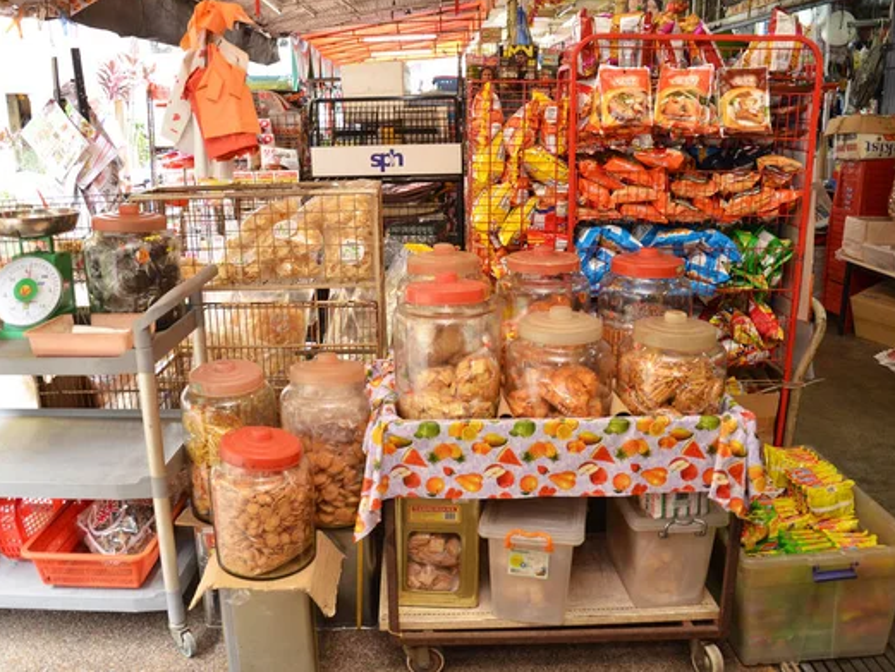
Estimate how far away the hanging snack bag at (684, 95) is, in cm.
305.9
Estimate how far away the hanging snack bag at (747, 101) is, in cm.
308.4
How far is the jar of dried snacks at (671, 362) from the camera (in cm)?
212.9
